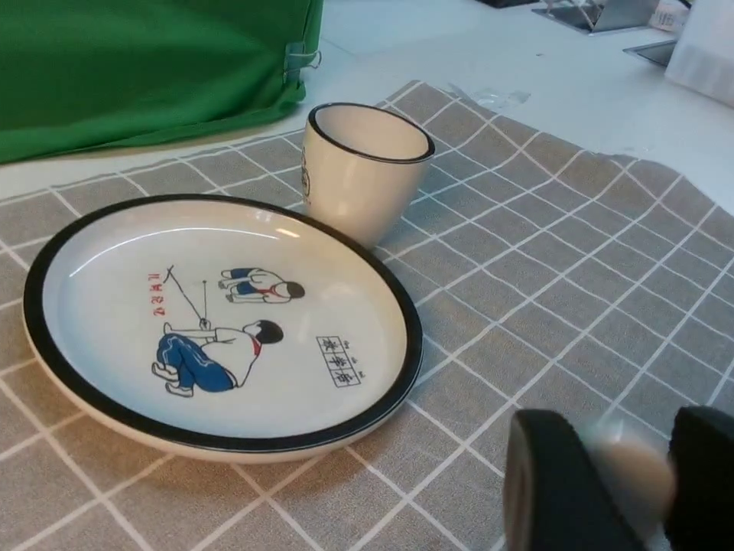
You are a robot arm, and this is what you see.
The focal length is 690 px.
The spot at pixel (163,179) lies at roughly 0.448 meters from the camera.
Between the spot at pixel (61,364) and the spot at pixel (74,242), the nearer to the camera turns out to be the spot at pixel (61,364).
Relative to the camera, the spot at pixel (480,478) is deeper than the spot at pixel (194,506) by 0.053 meters.
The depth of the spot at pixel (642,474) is 0.116 meters.
